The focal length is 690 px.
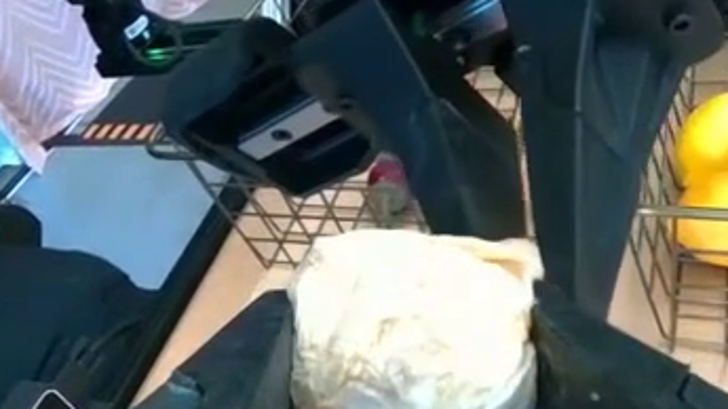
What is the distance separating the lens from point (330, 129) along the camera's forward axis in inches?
8.24

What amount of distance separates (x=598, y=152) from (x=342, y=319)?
0.206 ft

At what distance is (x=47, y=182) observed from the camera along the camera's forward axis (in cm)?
227.7

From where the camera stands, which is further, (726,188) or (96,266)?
(96,266)

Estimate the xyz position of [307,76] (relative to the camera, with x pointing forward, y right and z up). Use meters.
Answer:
(0.165, -0.014, 0.031)

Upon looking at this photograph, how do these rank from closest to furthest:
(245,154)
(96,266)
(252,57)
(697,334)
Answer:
(252,57), (245,154), (697,334), (96,266)

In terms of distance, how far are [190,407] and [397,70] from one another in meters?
0.100

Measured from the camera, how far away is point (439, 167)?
0.140 metres

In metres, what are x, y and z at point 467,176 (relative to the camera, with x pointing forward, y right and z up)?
(0.139, 0.021, 0.006)

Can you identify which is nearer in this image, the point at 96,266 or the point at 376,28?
the point at 376,28

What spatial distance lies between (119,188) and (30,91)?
0.542 metres

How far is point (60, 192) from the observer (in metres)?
2.209

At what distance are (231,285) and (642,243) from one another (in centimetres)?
27.0

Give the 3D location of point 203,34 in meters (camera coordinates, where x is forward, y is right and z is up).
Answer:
(0.782, -0.185, 0.195)

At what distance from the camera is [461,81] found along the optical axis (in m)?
0.165

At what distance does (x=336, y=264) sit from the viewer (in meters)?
0.102

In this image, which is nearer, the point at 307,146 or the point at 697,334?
the point at 307,146

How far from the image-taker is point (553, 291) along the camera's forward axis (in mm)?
101

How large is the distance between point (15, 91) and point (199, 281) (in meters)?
2.102

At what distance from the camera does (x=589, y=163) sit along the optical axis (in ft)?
0.414

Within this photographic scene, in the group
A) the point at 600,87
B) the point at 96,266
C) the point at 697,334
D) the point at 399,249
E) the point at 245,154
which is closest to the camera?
the point at 399,249

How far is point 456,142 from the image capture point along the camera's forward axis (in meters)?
0.144

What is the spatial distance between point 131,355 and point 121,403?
3.4cm
